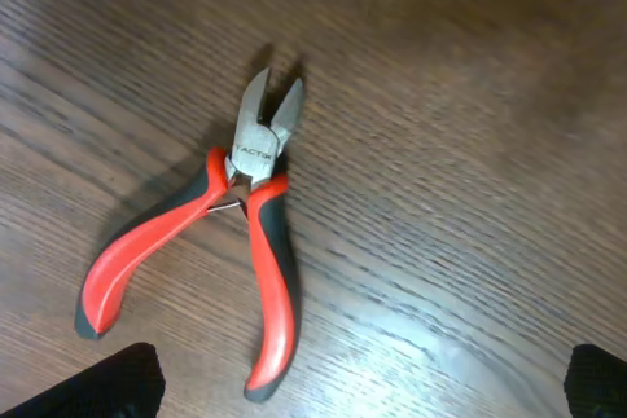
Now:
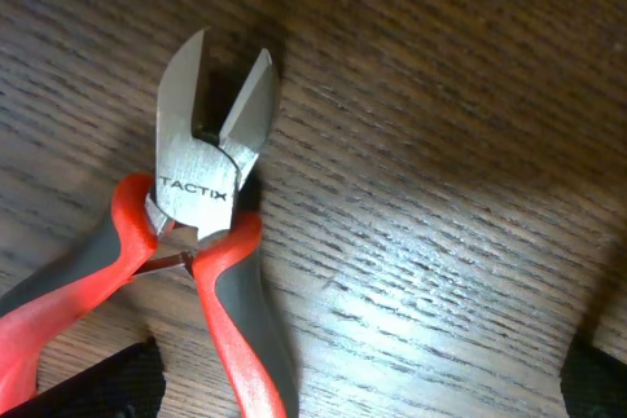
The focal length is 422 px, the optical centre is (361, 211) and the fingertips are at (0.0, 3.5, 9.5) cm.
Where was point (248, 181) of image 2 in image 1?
[282, 152]
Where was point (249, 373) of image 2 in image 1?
[272, 281]
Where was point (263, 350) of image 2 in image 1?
[283, 266]
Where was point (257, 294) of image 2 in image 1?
[282, 226]
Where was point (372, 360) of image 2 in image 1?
[353, 291]
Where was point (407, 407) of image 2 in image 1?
[379, 334]
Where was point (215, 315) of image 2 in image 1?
[255, 231]
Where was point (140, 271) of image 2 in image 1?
[213, 206]
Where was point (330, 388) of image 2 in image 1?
[325, 316]
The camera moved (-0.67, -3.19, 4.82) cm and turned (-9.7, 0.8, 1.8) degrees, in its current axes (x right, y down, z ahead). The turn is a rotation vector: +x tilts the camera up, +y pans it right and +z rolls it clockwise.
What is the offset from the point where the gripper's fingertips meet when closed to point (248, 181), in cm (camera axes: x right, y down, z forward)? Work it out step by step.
Same point in image 1: (282, 152)
Lens distortion: small
With the camera's turn undone = (282, 152) rotated by (9.7, -0.8, -1.8) degrees = (270, 79)
Shift in y = 79 - 181 = -102 px
Pixels from centre = 79 - 211 = -132 px
Depth = (focal length · move down - pixels from centre · move ahead) / shift = (422 · (-3.19) - (-132) · 4.82) / (-102) = (-1346.18 - (-636.24)) / (-102) = -709.94 / (-102) = 7.0 cm
Right of the camera = (x - centre x) · depth / focal length = (248 - 361) · 7.0 / 422 = -1.9 cm
Down from the camera = (y - centre y) · depth / focal length = (181 - 211) · 7.0 / 422 = -0.5 cm
From the fingertips = (right, down, depth) - fingertips = (-1.9, -0.5, 7.0) - (0.0, 3.5, 9.5) = (-1.9, -4.0, -2.5) cm
Between the fingers? no
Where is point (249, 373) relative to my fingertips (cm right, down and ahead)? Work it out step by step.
Same point in image 1: (272, 281)
Lens distortion: small
With the camera's turn undone = (272, 281) rotated by (9.7, -0.8, -1.8) degrees = (268, 212)
Shift in y = 212 - 373 = -161 px
Pixels from centre = 212 - 211 = 1 px
Depth = (focal length · move down - pixels from centre · move ahead) / shift = (422 · (-3.19) - 1 · 4.82) / (-161) = (-1346.18 - 4.82) / (-161) = -1351 / (-161) = 8.4 cm
Right of the camera = (x - centre x) · depth / focal length = (249 - 361) · 8.4 / 422 = -2.2 cm
Down from the camera = (y - centre y) · depth / focal length = (373 - 211) · 8.4 / 422 = 3.2 cm
From the fingertips = (right, down, depth) - fingertips = (-2.2, 3.2, 8.4) - (0.0, 3.5, 9.5) = (-2.2, -0.3, -1.1) cm
Between the fingers? maybe
